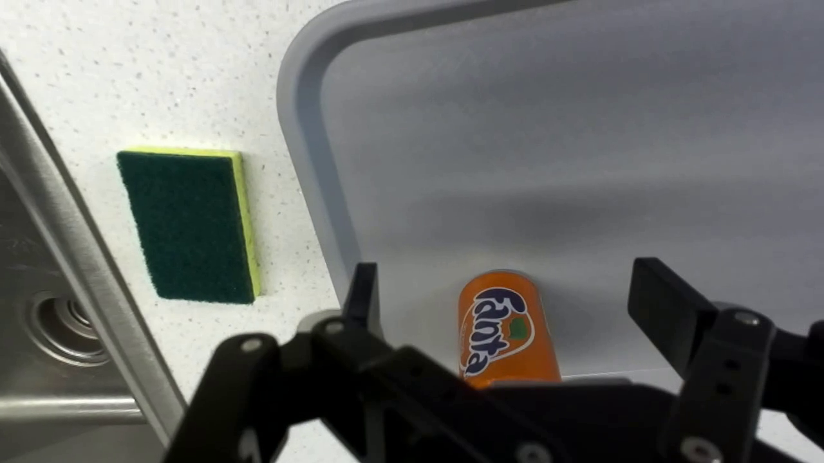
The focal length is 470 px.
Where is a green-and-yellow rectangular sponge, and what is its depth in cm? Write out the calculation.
Pixel: (184, 182)
Endpoints: (138, 233), (249, 217)
Apparent size = √((249 - 138)² + (233 - 217)²) = 112 px
True size ≈ 7.4 cm
Depth = focal length × true size / apparent size = 470 × 7.4 / 112 = 31.1 cm
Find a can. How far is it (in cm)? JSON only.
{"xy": [507, 352], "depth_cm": 25.3}
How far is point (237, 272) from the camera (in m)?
0.319
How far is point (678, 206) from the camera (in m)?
0.290
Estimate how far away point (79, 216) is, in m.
0.326
